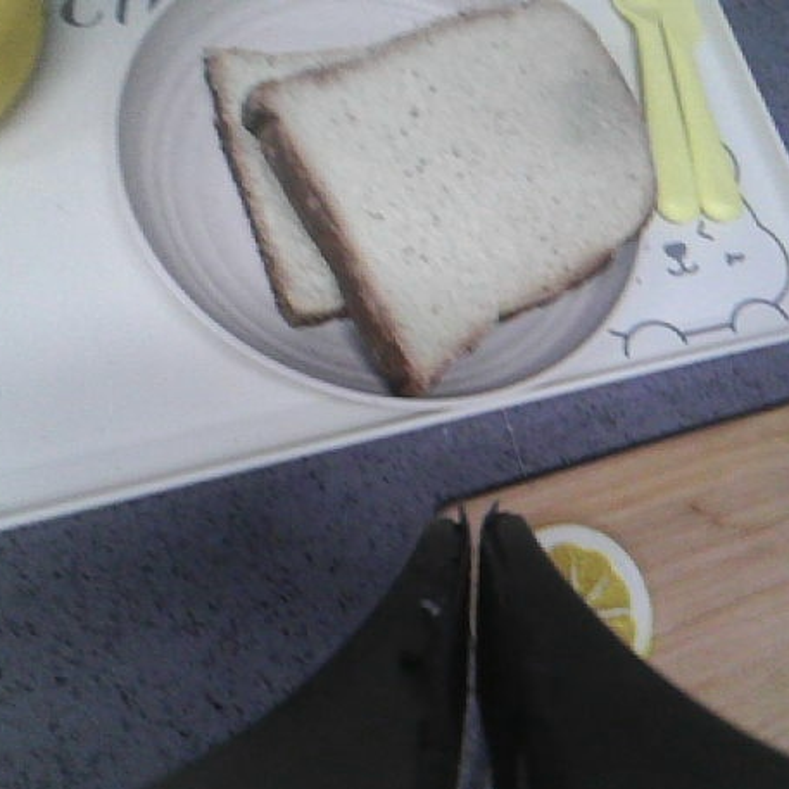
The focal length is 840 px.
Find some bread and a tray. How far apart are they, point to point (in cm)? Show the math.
Bread: pixel (461, 164), depth: about 28.8 cm
Tray: pixel (82, 387), depth: about 27.0 cm
Difference in the image plane: about 14.2 cm
Depth difference = 28.8 - 27.0 = 1.8 cm
Distance = sqrt(difference in the image plane^2 + depth difference^2) = sqrt(14.2^2 + 1.8^2) = 14.3 cm
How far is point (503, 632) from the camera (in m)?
0.091
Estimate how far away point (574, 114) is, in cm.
31.4
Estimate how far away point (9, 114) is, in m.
0.295
